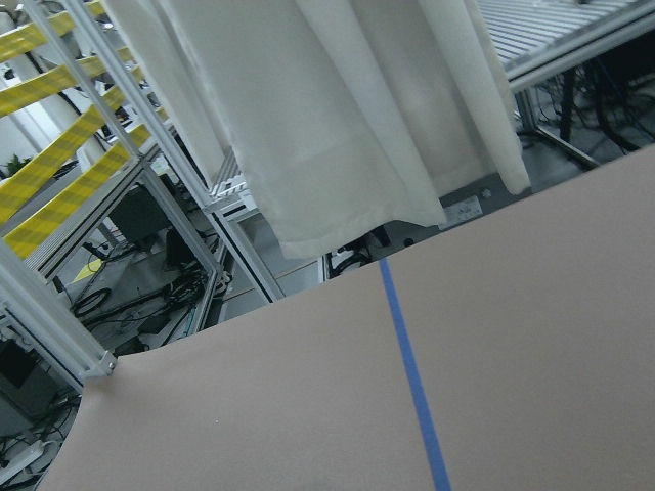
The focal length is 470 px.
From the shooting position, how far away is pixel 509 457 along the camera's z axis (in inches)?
12.06

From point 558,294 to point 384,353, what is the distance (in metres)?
0.16

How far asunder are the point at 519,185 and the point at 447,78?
285 millimetres

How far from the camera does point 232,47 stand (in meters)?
0.98

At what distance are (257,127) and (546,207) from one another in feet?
2.32

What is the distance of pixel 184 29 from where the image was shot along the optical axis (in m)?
0.95

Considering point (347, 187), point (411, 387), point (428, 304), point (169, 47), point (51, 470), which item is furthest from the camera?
point (169, 47)

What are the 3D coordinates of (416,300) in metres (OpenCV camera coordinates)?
(0.089, 0.053, 0.480)

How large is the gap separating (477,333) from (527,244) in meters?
0.12

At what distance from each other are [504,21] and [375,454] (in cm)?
133.2

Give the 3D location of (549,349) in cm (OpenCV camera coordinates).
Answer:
(16.8, 7.8, 36.1)

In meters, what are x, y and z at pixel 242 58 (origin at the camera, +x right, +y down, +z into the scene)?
(-0.179, -0.395, 0.992)

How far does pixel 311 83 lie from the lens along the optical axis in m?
1.01

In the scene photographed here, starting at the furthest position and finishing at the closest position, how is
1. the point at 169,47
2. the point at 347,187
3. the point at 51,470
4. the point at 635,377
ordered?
the point at 169,47, the point at 347,187, the point at 51,470, the point at 635,377

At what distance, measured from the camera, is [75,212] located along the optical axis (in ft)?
5.72

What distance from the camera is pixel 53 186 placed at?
1.82m

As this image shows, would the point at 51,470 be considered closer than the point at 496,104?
Yes

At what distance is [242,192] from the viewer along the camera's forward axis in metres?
1.15

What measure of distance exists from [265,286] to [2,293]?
30.36 inches

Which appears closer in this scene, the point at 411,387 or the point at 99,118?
the point at 411,387

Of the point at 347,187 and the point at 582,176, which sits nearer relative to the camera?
the point at 582,176

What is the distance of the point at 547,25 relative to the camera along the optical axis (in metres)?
1.14

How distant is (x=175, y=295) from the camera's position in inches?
102.51
